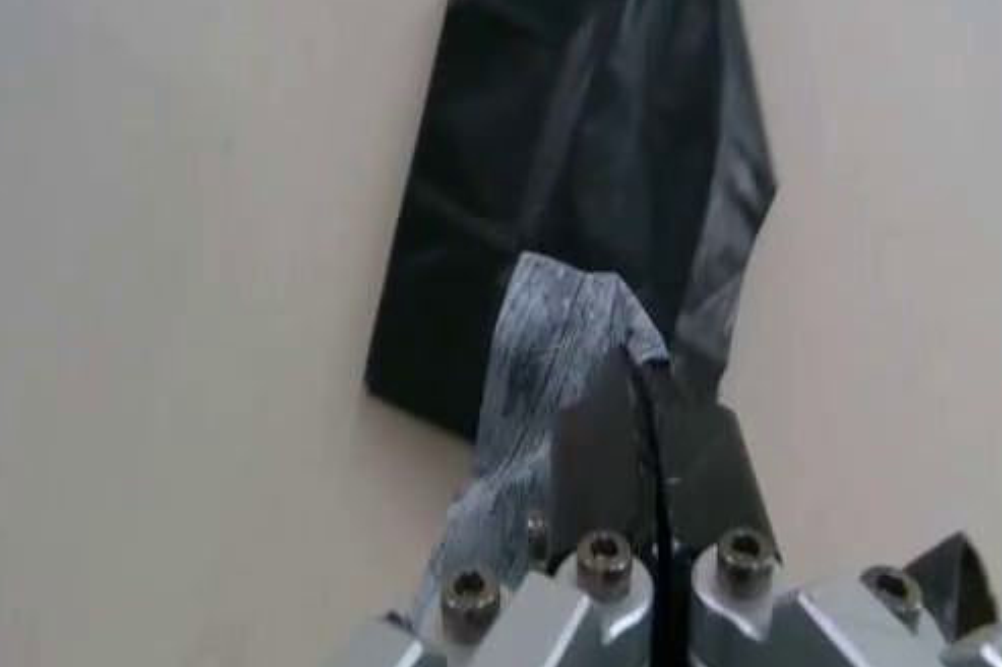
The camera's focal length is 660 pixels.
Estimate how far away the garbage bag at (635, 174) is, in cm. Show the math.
Actual size ≈ 28.7 cm
Edges: (421, 125), (768, 205)
Size in the image = √((768 - 421)² + (205 - 125)²) = 356 px
Distance from the camera = focal length × actual size / size in the image = 660 × 28.7 / 356 = 53.2 cm
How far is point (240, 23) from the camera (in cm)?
44.9
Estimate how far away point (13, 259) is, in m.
0.443
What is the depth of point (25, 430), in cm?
46.7
